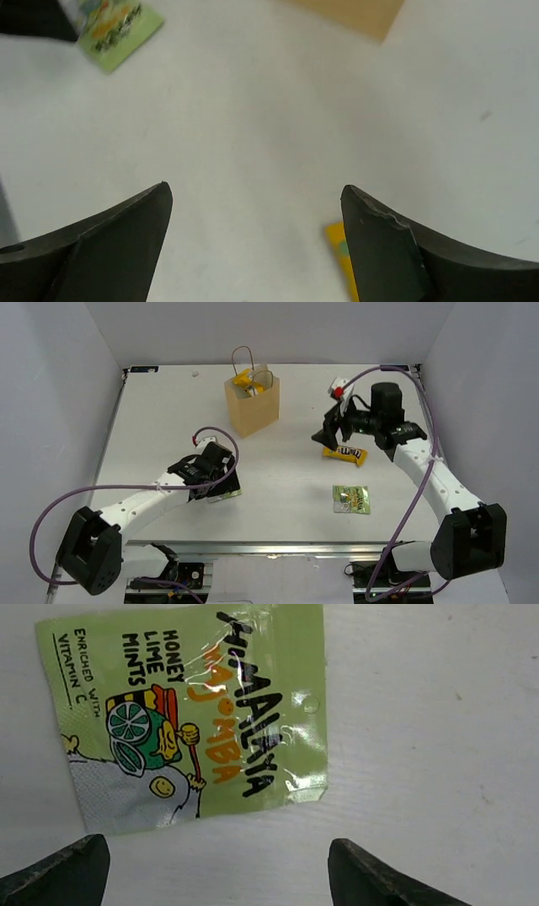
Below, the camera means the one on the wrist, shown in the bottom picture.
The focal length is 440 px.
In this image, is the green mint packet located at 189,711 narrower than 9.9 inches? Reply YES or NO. YES
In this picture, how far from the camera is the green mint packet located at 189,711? Roughly 6.7 inches.
